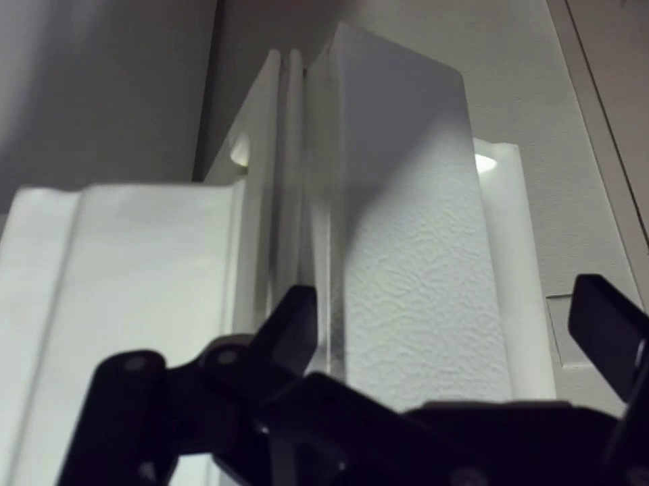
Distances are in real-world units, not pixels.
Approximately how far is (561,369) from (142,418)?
0.812m

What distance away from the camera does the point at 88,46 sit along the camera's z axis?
683 millimetres

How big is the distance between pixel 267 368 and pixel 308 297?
0.038 m

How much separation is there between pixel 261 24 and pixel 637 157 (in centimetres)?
89.9

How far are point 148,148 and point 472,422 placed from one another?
2.694 ft

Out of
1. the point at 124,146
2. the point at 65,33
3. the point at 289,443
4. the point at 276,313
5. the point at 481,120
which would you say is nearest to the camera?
the point at 289,443

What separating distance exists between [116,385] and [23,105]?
0.561 m

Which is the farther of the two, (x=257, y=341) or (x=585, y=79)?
(x=585, y=79)

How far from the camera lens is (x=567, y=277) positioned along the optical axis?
0.850 m

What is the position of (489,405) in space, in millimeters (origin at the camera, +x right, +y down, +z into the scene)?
(32, 32, 96)

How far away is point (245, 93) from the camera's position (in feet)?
3.761

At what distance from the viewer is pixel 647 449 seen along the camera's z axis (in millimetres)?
72

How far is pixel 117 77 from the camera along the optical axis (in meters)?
0.747

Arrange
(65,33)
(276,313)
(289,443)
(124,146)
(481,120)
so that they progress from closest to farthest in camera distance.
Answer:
(289,443), (276,313), (65,33), (124,146), (481,120)

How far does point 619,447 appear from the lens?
7.3cm

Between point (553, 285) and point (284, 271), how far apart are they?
789 millimetres

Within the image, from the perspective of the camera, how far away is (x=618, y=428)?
7.8cm

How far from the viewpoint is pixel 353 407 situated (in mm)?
87

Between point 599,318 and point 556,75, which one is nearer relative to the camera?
point 599,318

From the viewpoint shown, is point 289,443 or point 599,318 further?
point 599,318

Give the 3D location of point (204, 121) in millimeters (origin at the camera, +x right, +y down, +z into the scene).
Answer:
(-265, -269, 1113)

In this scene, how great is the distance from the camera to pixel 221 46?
1216mm

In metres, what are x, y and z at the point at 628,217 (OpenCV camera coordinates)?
(0.560, -0.048, 0.889)
